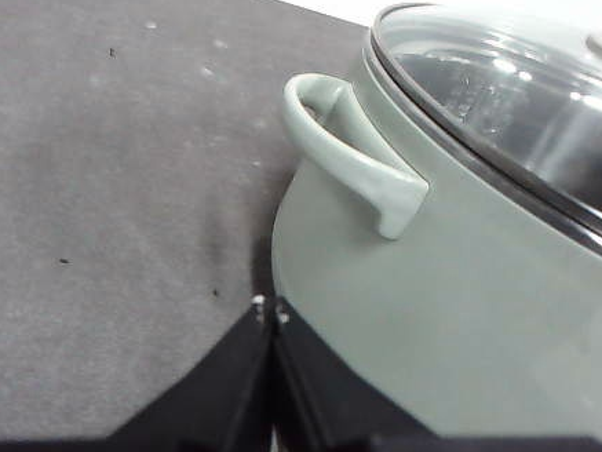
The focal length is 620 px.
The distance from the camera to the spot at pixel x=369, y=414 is 3.4 inches.
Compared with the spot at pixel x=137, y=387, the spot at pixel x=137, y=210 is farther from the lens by 3.4 inches.
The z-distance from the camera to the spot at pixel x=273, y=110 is 19.6 inches.
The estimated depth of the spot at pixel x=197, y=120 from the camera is 17.4 inches.
